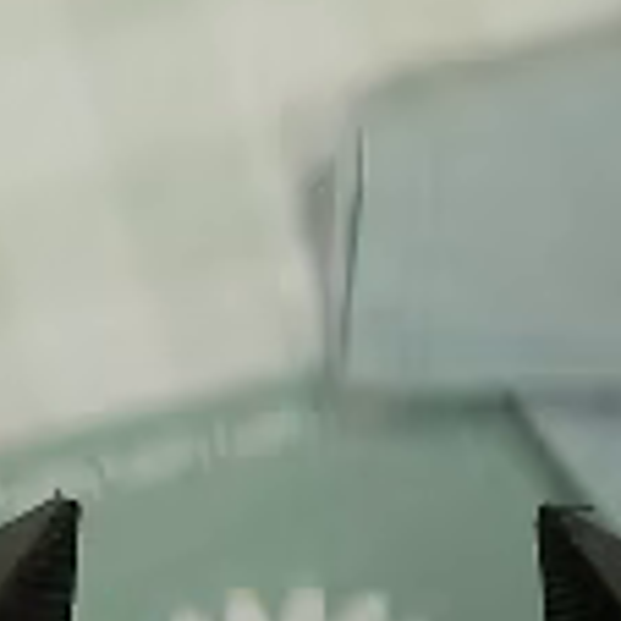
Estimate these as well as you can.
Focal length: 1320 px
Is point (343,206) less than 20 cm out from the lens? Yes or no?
no

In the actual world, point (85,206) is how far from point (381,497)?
They're about 12.7 cm apart.

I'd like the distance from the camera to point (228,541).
It's roughly 40.7 cm from the lens.

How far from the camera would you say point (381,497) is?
I'd estimate 41.0 cm.

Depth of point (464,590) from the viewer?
I'd estimate 42.0 cm.

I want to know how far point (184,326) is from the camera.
The camera is 39.3 cm from point (184,326).

